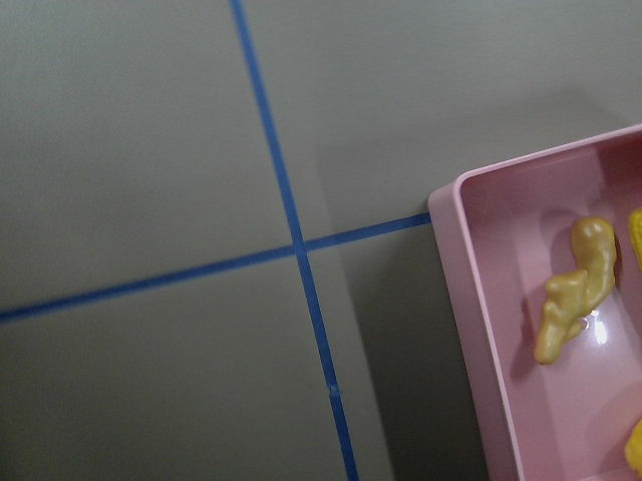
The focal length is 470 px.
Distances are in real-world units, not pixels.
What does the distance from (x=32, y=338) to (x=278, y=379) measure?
0.716ft

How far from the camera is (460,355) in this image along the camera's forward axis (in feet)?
1.413

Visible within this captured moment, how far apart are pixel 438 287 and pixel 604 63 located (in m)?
0.255

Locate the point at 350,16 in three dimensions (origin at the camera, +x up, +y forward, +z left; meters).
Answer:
(0.200, 0.410, -0.026)

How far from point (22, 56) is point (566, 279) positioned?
0.504 m

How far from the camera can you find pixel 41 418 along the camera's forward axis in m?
0.411

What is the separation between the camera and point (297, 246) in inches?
16.43

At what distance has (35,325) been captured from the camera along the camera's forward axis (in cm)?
40.7

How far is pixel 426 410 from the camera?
0.431 meters

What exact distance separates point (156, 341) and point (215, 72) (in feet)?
0.794

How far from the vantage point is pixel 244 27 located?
15.98 inches

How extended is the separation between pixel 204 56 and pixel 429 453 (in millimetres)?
412

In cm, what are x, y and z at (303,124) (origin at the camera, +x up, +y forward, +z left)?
(10.5, 41.3, 1.6)

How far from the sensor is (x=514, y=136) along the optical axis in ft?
1.389

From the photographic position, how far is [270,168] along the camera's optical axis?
41.3 cm

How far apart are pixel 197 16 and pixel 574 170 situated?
1.191ft

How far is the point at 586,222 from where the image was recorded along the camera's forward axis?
40.2cm

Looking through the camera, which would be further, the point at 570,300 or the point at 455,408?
the point at 455,408

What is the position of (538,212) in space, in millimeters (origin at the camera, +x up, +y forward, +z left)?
(28, 425, -197)
